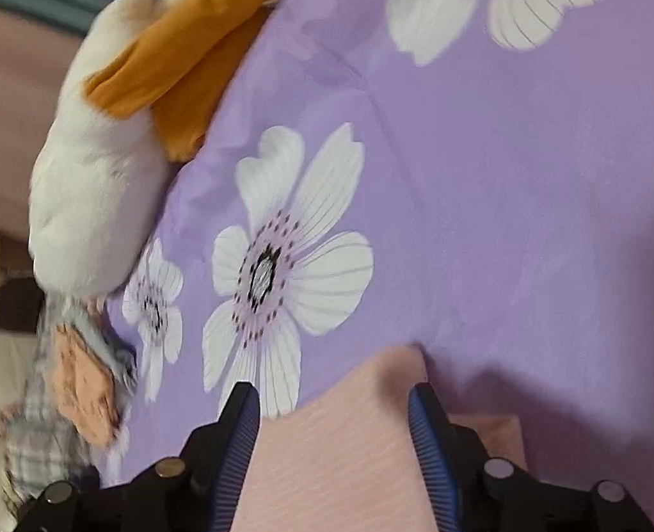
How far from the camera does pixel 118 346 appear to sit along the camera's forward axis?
64.3cm

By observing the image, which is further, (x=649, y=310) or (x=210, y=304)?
(x=210, y=304)

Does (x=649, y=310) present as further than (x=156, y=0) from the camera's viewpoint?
No

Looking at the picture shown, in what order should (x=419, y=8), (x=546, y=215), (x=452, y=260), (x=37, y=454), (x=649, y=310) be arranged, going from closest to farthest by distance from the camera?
(x=649, y=310)
(x=546, y=215)
(x=452, y=260)
(x=419, y=8)
(x=37, y=454)

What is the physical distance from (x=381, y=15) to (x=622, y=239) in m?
0.238

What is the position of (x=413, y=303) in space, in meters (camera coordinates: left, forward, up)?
(-0.041, 0.183, -0.018)

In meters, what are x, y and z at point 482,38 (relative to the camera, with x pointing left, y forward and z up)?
(-0.091, 0.193, 0.138)

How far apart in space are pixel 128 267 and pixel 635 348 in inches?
23.69

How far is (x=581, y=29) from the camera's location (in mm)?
138

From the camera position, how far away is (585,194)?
0.411ft

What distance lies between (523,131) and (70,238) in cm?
51.7

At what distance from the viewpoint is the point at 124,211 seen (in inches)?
17.22

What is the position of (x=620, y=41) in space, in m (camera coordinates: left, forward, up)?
(-0.131, 0.119, 0.106)

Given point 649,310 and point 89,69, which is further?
point 89,69

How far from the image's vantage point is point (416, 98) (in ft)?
0.745

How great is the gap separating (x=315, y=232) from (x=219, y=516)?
8.55 inches

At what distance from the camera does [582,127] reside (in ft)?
0.432

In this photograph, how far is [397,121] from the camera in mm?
236

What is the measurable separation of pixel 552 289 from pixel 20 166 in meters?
1.679

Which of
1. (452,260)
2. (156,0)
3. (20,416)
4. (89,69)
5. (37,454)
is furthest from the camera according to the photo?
(20,416)

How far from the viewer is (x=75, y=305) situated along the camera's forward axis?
63.8cm

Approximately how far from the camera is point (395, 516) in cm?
13.8

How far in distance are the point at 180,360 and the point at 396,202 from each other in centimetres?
33.6
